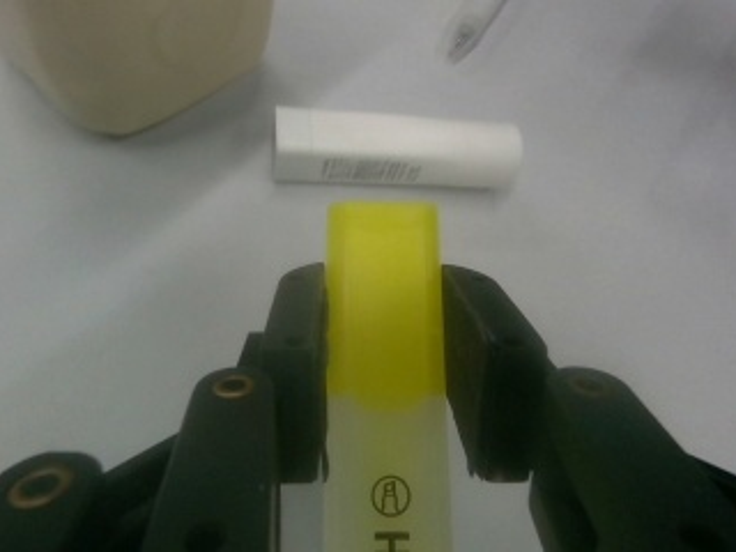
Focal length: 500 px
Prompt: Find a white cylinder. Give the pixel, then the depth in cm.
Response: (396, 155), 17.4cm

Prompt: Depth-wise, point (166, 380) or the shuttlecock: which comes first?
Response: Can't see any shuttlecock.

